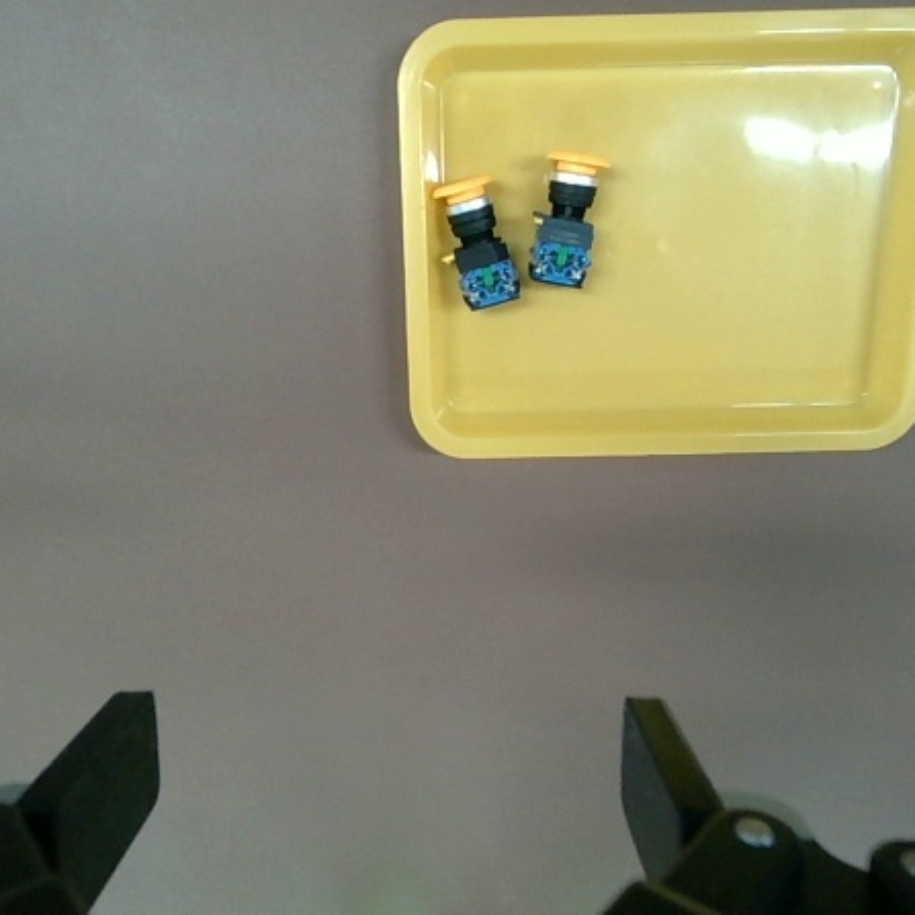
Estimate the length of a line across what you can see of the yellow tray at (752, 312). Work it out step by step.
True span ≈ 26.6 cm
Edge pixels: (680, 14), (691, 452)
Span in pixels = √((691 − 680)² + (452 − 14)²) = 438 px
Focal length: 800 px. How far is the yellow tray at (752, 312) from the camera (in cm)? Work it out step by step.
Depth = focal length × true span / span in pixels = 800 × 26.6 / 438 = 48.6 cm
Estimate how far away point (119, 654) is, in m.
0.586
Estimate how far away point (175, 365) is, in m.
0.534
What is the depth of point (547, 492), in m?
0.552
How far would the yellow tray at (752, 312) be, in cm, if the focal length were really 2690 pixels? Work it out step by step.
Depth = focal length × true span / span in pixels = 2690 × 26.6 / 438 = 163.4 cm
